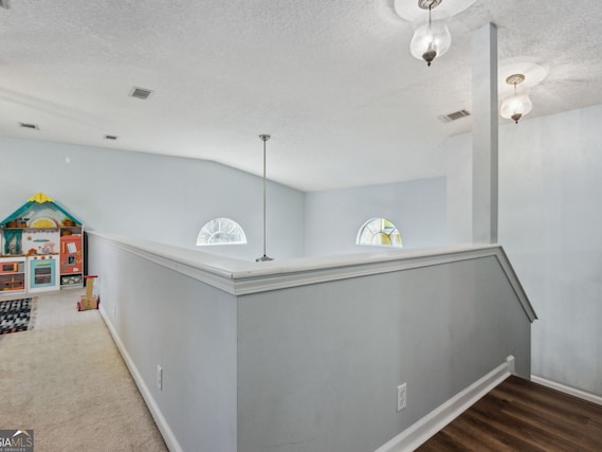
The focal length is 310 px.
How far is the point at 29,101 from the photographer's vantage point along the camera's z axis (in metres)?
3.72

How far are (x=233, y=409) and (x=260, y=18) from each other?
240 cm

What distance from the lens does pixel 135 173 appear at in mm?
6110

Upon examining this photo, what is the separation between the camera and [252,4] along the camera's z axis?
2.09 metres

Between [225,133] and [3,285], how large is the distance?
4.11 meters

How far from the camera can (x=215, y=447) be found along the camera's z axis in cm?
115

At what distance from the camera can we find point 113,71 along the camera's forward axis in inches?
118

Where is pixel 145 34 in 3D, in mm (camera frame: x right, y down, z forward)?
(-1199, -1477, 2411)

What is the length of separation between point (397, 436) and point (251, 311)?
107 centimetres

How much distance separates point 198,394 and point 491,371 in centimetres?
193

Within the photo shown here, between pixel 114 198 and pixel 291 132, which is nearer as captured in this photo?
pixel 291 132

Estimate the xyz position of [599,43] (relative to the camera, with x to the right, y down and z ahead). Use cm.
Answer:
(216, -132, 223)

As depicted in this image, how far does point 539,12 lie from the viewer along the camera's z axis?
1991mm

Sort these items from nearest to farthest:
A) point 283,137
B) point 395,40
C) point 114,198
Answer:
point 395,40 → point 283,137 → point 114,198

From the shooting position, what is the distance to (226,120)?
4290mm

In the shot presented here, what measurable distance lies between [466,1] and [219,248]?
6.32m

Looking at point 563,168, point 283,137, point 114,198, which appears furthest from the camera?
point 114,198

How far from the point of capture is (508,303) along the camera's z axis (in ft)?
7.48

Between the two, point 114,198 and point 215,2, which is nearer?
point 215,2

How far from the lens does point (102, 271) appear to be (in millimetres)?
3986

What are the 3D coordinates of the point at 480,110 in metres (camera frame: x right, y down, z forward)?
(1.35, -0.87, 2.31)

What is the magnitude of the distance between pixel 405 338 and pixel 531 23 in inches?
89.4
